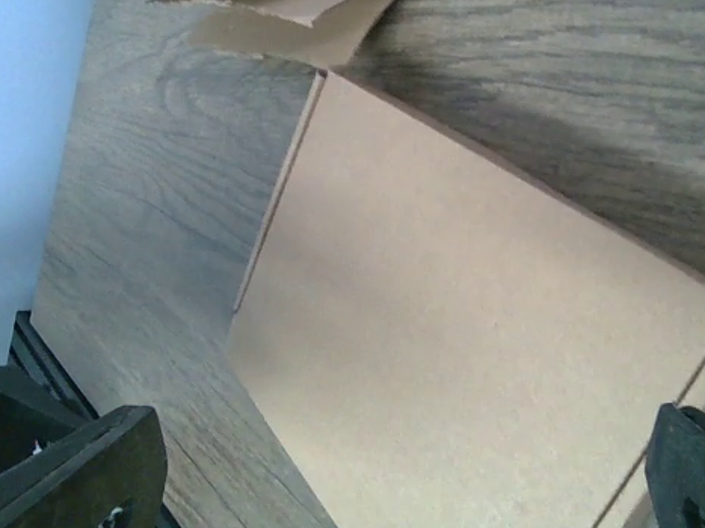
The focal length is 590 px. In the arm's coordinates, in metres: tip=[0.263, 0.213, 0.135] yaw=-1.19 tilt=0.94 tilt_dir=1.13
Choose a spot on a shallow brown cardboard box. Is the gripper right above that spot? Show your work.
Shallow brown cardboard box: pixel (462, 352)
Spot straight below the gripper: (635, 401)
Offset right in the picture ~ -0.058 m
Offset up in the picture ~ 0.013 m
Picture right, in the arm's axes = (cos(yaw), sin(yaw)) = (cos(-1.19), sin(-1.19)) = (0.372, -0.928)
Picture up, in the arm's axes = (-sin(yaw), cos(yaw)) = (0.928, 0.372)
Move = offset right * picture right + offset up * picture up = -0.058 * (0.372, -0.928) + 0.013 * (0.928, 0.372) = (-0.010, 0.059) m
New position = tip + move = (0.263, 0.213) + (-0.010, 0.059) = (0.253, 0.272) m
Length of the move = sqrt((-0.010)**2 + 0.059**2) = 0.060 m
Lined up (within 0.02 m)? 0.060 >= 0.02, so no
